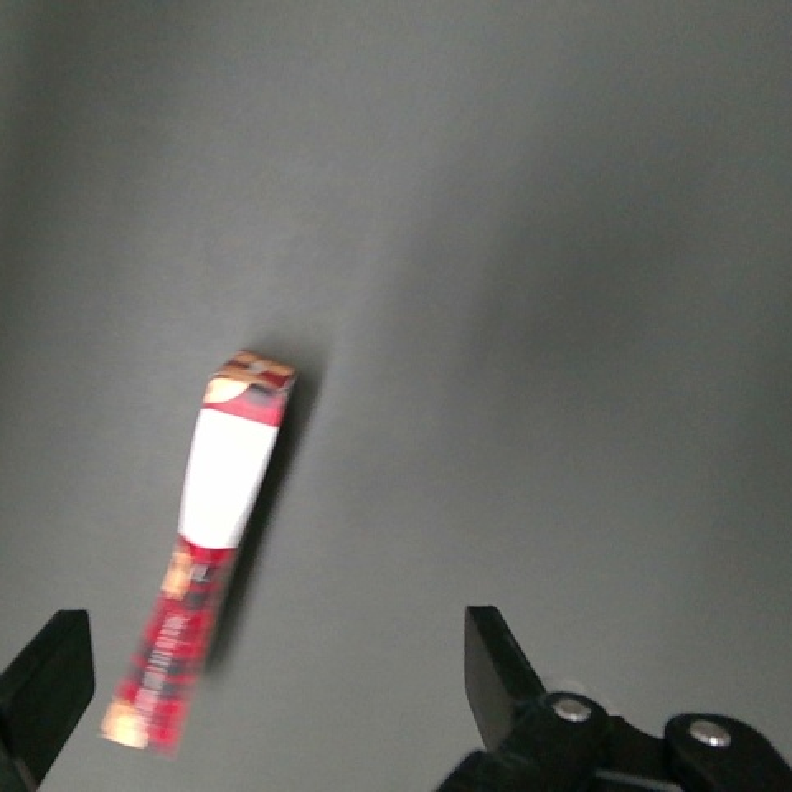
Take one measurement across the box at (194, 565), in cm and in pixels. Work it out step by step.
Real size ≈ 24.3 cm
Edges: (137, 748), (260, 354)
Apparent size = √((260 − 137)² + (748 − 354)²) = 413 px
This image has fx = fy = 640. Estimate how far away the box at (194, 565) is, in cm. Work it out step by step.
Distance from the camera = focal length × real size ÷ apparent size = 640 × 24.3 ÷ 413 = 37.7 cm
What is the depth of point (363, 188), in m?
0.389
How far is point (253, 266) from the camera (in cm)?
40.4
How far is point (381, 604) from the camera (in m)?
0.442
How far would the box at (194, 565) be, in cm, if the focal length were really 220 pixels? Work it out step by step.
Distance from the camera = focal length × real size ÷ apparent size = 220 × 24.3 ÷ 413 = 12.9 cm
